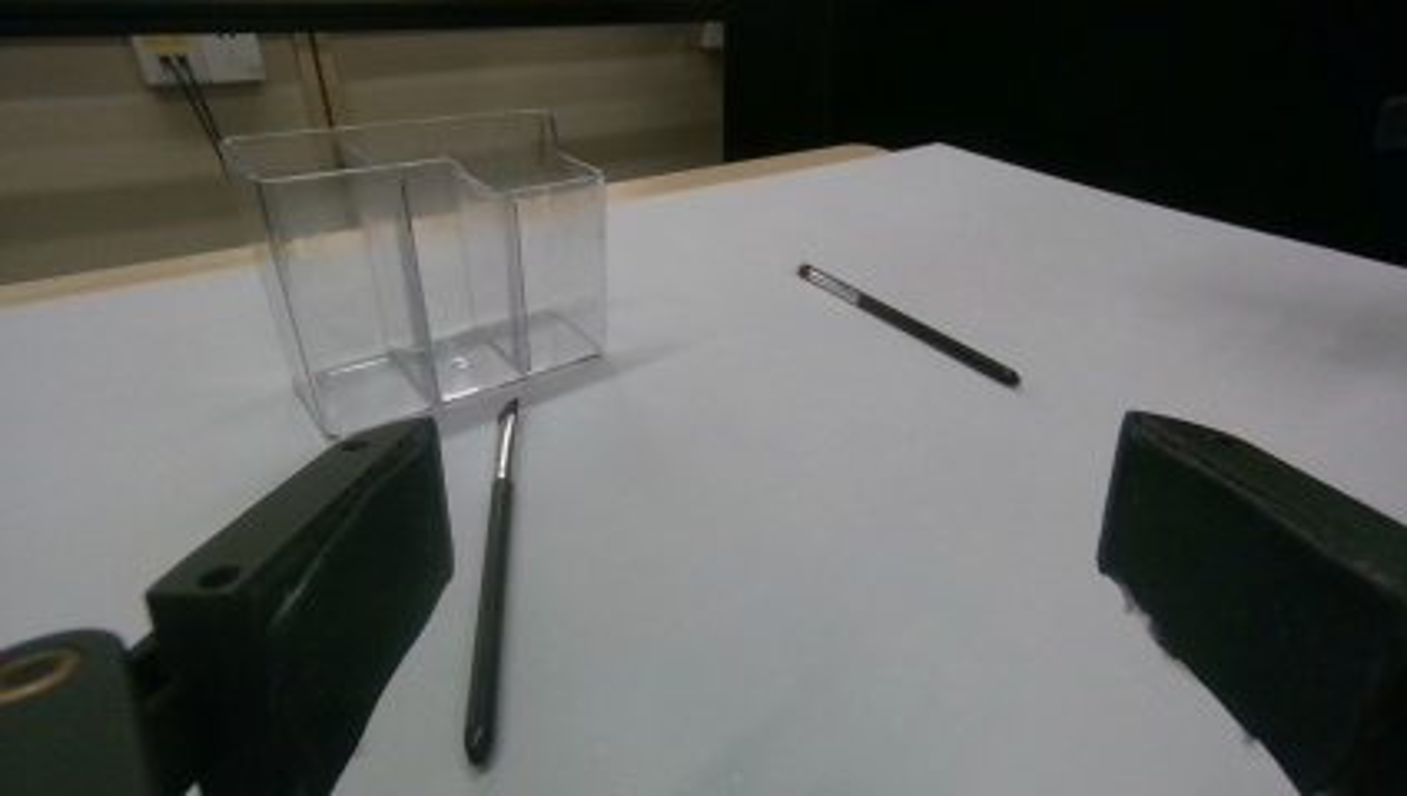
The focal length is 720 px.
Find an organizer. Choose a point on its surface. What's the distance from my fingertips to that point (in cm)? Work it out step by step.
Where the fingertips would meet: at (766, 445), depth ≈ 11.4 cm
Organizer: at (426, 223), depth ≈ 25.6 cm
Forward = object depth - fingertip depth = 25.6 - 11.4 = 14.2 cm
Right of the fingertips ≈ -10.9 cm
Down from the fingertips ≈ -7.0 cm
Distance = √(forward² + right² + down²) = √(14.2² + (-10.9)² + (-7.0)²) = 19.2 cm
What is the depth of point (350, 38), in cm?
132.1
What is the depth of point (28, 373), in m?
0.306
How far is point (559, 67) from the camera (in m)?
1.612
